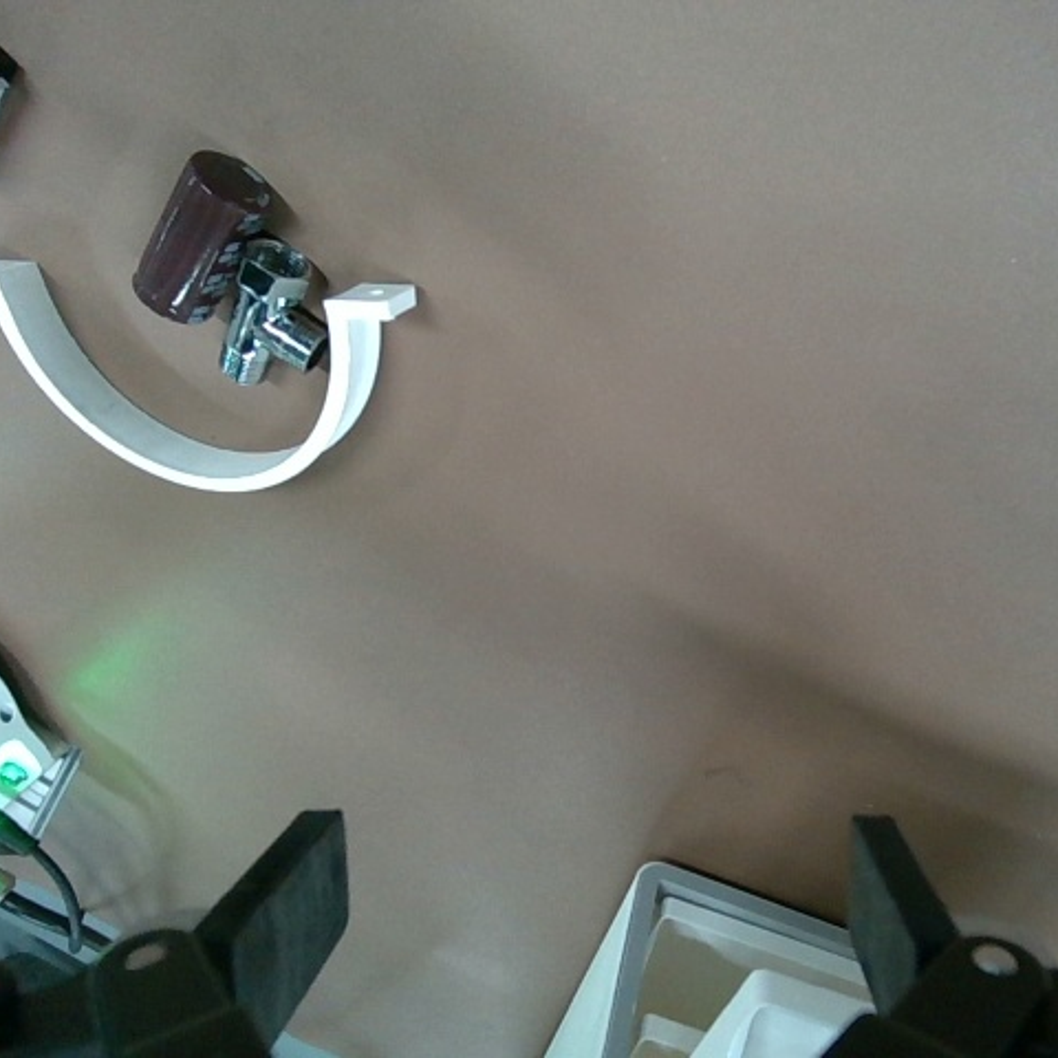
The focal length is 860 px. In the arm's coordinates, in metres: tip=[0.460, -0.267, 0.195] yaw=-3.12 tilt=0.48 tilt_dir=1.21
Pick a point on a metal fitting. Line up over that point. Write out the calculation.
Metal fitting: at (270, 329)
Spot straight below the gripper: (717, 439)
Error right in the image ≈ -0.174 m
Error up in the image ≈ 0.043 m
Image right, in the arm's axes = (cos(yaw), sin(yaw)) = (cos(-3.12), sin(-3.12)) = (-1.000, -0.022)
Image up, in the arm's axes = (-sin(yaw), cos(yaw)) = (0.022, -1.000)
Move = error right × image right + error up × image up = -0.174 × (-1.000, -0.022) + 0.043 × (0.022, -1.000) = (0.175, -0.039) m
New position = tip + move = (0.460, -0.267) + (0.175, -0.039) = (0.635, -0.306) m
Length of the move = √(0.175² + (-0.039)²) = 0.179 m
Lined up to begin with (within 0.02 m)? 0.179 ≥ 0.02, so no
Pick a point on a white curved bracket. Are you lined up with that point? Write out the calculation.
White curved bracket: at (14, 285)
Spot straight below the gripper: (717, 439)
Error right in the image ≈ -0.290 m
Error up in the image ≈ 0.056 m
Image right, in the arm's axes = (cos(yaw), sin(yaw)) = (cos(-3.12), sin(-3.12)) = (-1.000, -0.022)
Image up, in the arm's axes = (-sin(yaw), cos(yaw)) = (0.022, -1.000)
Move = error right × image right + error up × image up = -0.290 × (-1.000, -0.022) + 0.056 × (0.022, -1.000) = (0.291, -0.050) m
New position = tip + move = (0.460, -0.267) + (0.291, -0.050) = (0.751, -0.317) m
Length of the move = √(0.291² + (-0.050)²) = 0.295 m
Lined up (within 0.02 m)? 0.295 ≥ 0.02, so no
